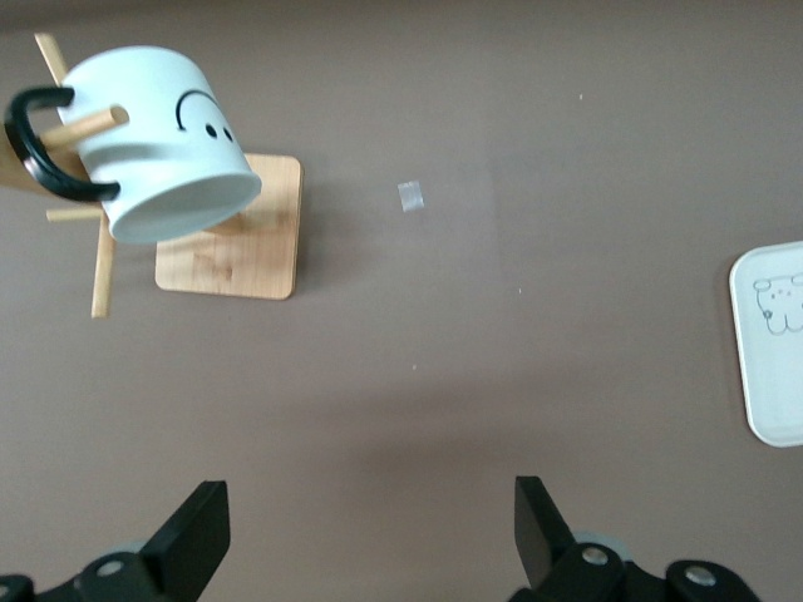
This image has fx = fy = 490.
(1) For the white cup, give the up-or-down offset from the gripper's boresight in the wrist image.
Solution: Approximately 5 inches up.
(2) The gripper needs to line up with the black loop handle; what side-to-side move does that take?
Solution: I'd say 7 inches to the left.
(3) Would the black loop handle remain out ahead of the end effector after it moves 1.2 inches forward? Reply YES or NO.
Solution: YES
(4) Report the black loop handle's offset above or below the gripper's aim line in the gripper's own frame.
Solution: Should be 5 inches up.
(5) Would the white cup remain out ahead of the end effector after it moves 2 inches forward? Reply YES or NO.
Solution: YES
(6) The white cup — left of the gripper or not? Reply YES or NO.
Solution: YES
